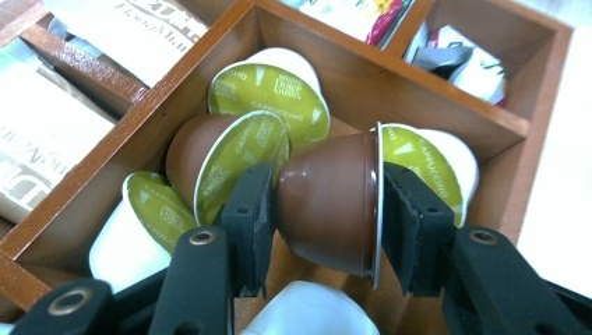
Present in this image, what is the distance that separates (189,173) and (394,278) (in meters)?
0.097

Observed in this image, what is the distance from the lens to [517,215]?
0.097 m

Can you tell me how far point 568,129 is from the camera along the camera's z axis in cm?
17.5

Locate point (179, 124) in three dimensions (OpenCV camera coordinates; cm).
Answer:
(-4.6, -1.7, 11.8)

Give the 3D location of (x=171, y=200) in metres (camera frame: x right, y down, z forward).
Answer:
(-0.046, 0.012, 0.111)

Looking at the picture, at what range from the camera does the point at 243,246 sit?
0.236 feet

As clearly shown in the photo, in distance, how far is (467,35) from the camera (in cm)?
15.1

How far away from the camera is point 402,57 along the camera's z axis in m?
0.124

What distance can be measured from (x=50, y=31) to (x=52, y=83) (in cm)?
1.9

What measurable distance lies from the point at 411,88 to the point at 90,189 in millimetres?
119

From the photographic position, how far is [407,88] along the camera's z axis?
0.121 meters

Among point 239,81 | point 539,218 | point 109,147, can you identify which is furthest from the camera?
point 539,218

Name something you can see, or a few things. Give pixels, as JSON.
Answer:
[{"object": "brown capsule", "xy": [328, 203]}]

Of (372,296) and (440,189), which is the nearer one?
(440,189)

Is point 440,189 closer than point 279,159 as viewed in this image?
Yes

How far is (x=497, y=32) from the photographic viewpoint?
0.144 metres

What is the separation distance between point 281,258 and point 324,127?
0.197 ft

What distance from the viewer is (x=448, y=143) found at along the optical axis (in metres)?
0.120
